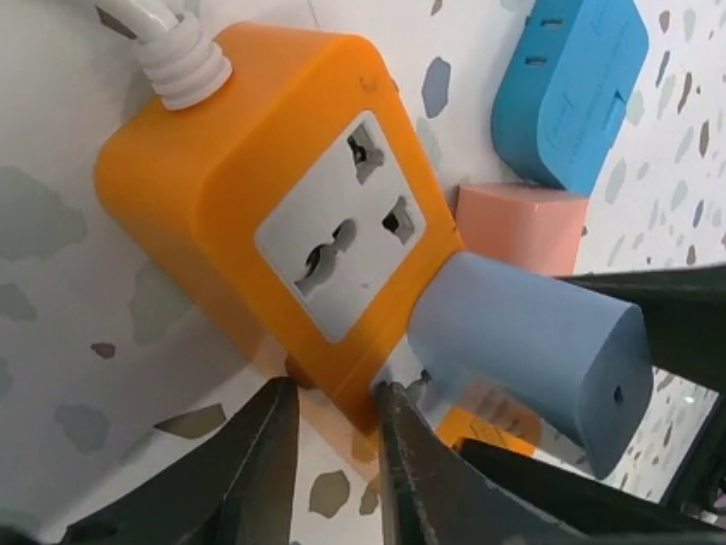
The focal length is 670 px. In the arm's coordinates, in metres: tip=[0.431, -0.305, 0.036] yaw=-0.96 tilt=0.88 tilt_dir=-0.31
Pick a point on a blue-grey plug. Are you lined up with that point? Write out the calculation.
Blue-grey plug: pixel (534, 351)
Spot straight below the gripper: (335, 389)
Offset right in the picture ≈ 0.019 m
Offset up in the picture ≈ 0.016 m
Picture right, in the arm's axes = (cos(yaw), sin(yaw)) = (cos(-0.96), sin(-0.96)) = (0.574, -0.819)
Picture up, in the arm's axes = (-sin(yaw), cos(yaw)) = (0.819, 0.574)
Move = offset right * picture right + offset up * picture up = 0.019 * (0.574, -0.819) + 0.016 * (0.819, 0.574) = (0.024, -0.006) m
Goal = tip + move = (0.431, -0.305) + (0.024, -0.006) = (0.455, -0.311) m
Length of the move = sqrt(0.024^2 + (-0.006)^2) = 0.025 m
Lined up (within 0.02 m)? 0.025 >= 0.02, so no
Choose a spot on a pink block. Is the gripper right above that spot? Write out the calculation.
Pink block: pixel (527, 226)
Spot straight below the gripper: (335, 389)
Offset right in the picture ≈ 0.070 m
Offset up in the picture ≈ 0.024 m
Picture right, in the arm's axes = (cos(yaw), sin(yaw)) = (cos(-0.96), sin(-0.96)) = (0.574, -0.819)
Picture up, in the arm's axes = (-sin(yaw), cos(yaw)) = (0.819, 0.574)
Move = offset right * picture right + offset up * picture up = 0.070 * (0.574, -0.819) + 0.024 * (0.819, 0.574) = (0.060, -0.044) m
Goal = tip + move = (0.431, -0.305) + (0.060, -0.044) = (0.491, -0.349) m
Length of the move = sqrt(0.060^2 + (-0.044)^2) = 0.074 m
Lined up (within 0.02 m)? 0.074 >= 0.02, so no
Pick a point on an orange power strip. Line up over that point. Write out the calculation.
Orange power strip: pixel (181, 188)
Spot straight below the gripper: (335, 389)
Offset right in the picture ≈ -0.037 m
Offset up in the picture ≈ 0.052 m
Picture right, in the arm's axes = (cos(yaw), sin(yaw)) = (cos(-0.96), sin(-0.96)) = (0.574, -0.819)
Picture up, in the arm's axes = (-sin(yaw), cos(yaw)) = (0.819, 0.574)
Move = offset right * picture right + offset up * picture up = -0.037 * (0.574, -0.819) + 0.052 * (0.819, 0.574) = (0.021, 0.060) m
Goal = tip + move = (0.431, -0.305) + (0.021, 0.060) = (0.452, -0.245) m
Length of the move = sqrt(0.021^2 + 0.060^2) = 0.064 m
Already lined up (within 0.02 m)? 0.064 >= 0.02, so no
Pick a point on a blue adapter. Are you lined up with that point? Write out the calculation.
Blue adapter: pixel (568, 76)
Spot straight below the gripper: (335, 389)
Offset right in the picture ≈ 0.101 m
Offset up in the picture ≈ 0.062 m
Picture right, in the arm's axes = (cos(yaw), sin(yaw)) = (cos(-0.96), sin(-0.96)) = (0.574, -0.819)
Picture up, in the arm's axes = (-sin(yaw), cos(yaw)) = (0.819, 0.574)
Move = offset right * picture right + offset up * picture up = 0.101 * (0.574, -0.819) + 0.062 * (0.819, 0.574) = (0.109, -0.047) m
Goal = tip + move = (0.431, -0.305) + (0.109, -0.047) = (0.540, -0.352) m
Length of the move = sqrt(0.109^2 + (-0.047)^2) = 0.119 m
Lined up (within 0.02 m)? 0.119 >= 0.02, so no
